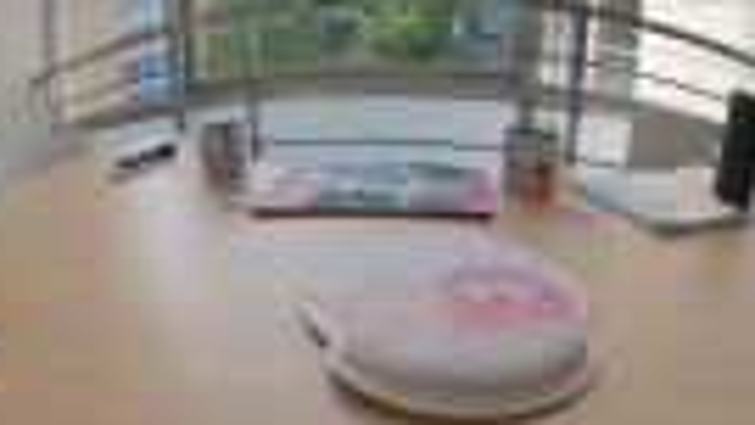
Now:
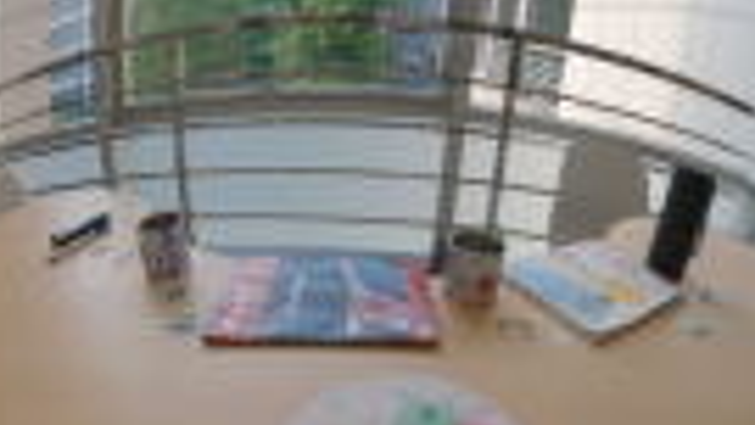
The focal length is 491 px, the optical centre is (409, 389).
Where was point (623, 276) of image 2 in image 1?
[689, 195]
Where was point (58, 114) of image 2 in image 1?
[131, 88]
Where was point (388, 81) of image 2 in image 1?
[460, 58]
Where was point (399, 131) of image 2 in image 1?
[471, 104]
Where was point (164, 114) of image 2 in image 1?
[238, 88]
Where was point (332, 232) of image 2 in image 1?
hidden
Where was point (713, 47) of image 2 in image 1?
out of view
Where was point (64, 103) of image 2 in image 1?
[136, 78]
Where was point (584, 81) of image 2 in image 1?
[648, 58]
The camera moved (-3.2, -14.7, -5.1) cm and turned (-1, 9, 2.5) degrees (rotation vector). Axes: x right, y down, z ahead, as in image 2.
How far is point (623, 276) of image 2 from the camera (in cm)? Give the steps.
Match in image 1: (689, 195)
Lens distortion: too large to triangulate
Estimated depth ~ 73.6 cm
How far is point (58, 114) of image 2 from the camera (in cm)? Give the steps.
Match in image 1: (131, 88)
Lens distortion: too large to triangulate
Estimated depth ~ 160.9 cm
